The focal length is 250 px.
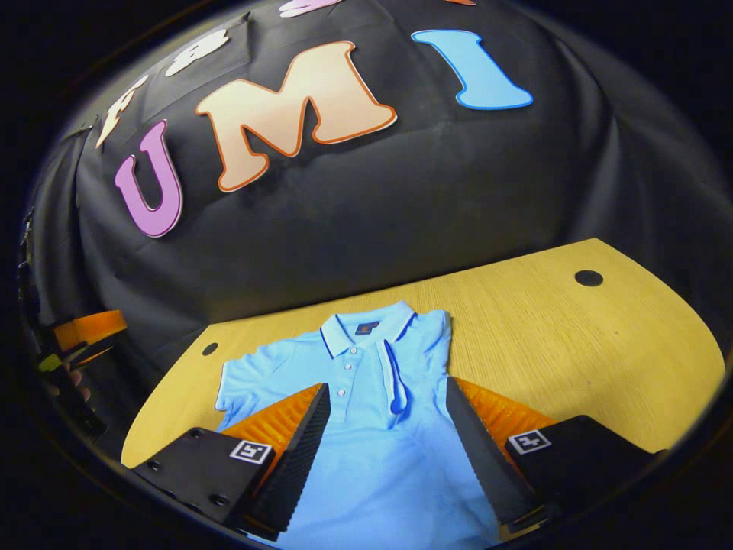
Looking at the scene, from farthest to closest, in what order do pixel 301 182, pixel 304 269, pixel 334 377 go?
pixel 304 269 > pixel 301 182 > pixel 334 377

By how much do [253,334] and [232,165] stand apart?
0.408 metres

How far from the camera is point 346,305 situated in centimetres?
49.4

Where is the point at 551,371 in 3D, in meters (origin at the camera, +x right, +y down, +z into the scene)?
(0.207, 0.123, 0.195)

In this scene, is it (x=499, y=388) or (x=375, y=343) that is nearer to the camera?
(x=499, y=388)

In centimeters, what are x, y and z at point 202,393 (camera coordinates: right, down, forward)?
(-33.5, 26.1, 34.9)

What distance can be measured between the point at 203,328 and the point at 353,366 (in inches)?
21.68

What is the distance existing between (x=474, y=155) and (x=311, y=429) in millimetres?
461

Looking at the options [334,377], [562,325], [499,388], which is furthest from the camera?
[334,377]

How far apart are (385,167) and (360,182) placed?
0.165 feet

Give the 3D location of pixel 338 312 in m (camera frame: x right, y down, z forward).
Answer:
(-0.056, 0.085, 0.480)

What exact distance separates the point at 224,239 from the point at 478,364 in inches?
21.19

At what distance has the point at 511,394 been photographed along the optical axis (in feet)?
0.646

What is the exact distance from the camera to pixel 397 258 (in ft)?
1.528

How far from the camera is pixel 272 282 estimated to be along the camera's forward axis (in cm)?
51.7

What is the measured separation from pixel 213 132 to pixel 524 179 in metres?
0.606

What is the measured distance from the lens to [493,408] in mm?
91

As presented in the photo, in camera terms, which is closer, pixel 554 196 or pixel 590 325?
pixel 590 325

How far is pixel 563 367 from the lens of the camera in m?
0.190

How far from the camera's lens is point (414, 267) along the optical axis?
474mm

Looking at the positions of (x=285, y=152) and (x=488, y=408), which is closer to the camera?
(x=488, y=408)

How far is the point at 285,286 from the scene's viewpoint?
1.708 feet

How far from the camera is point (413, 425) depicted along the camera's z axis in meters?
0.207
